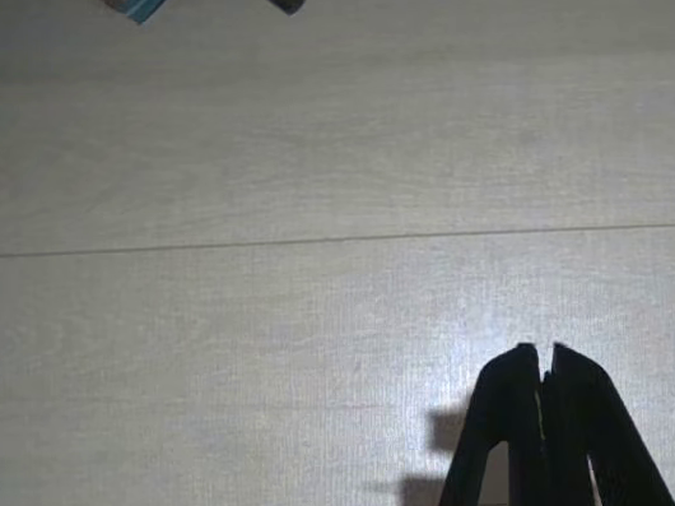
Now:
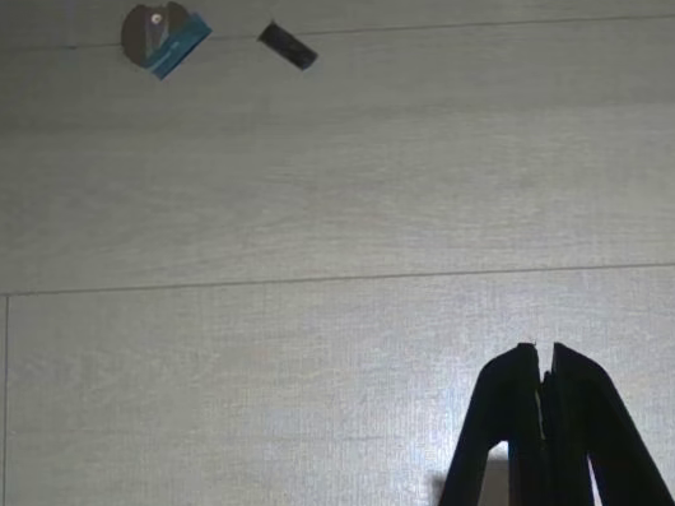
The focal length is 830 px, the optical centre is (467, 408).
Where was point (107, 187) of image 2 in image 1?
[85, 142]
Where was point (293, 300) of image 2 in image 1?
[283, 262]
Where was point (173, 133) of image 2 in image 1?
[154, 83]
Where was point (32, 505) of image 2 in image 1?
[17, 476]
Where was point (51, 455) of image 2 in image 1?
[35, 425]
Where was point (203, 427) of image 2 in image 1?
[191, 396]
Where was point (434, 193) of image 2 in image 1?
[431, 148]
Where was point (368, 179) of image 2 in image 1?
[361, 133]
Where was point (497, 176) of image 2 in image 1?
[497, 130]
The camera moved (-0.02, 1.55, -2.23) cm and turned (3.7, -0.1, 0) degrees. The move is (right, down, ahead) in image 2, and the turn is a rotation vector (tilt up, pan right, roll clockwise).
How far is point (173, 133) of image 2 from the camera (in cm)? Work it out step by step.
Match in image 1: (154, 83)
Lens distortion: small
With the camera's turn undone = (154, 83) rotated by (-3.7, 0.1, 0) degrees = (163, 144)
Shift in y = 144 - 133 = 11 px
Pixels from centre = 144 - 408 = -264 px
Depth = (focal length × move down - pixels from centre × move ahead) / shift = (830 × 1.55 - (-264) × (-2.23)) / 11 = (1286.5 - 588.72) / 11 = 697.78 / 11 = 63.4 cm
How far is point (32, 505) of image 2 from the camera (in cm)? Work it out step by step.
Match in image 1: (17, 476)
Lens distortion: small
With the camera's turn undone = (17, 476) rotated by (-3.7, 0.1, 0) degrees = (16, 530)
Shift in y = 530 - 505 = 25 px
Pixels from centre = 530 - 408 = 122 px
Depth = (focal length × move down - pixels from centre × move ahead) / shift = (830 × 1.55 - 122 × (-2.23)) / 25 = (1286.5 - (-272.06)) / 25 = 1558.56 / 25 = 62.3 cm
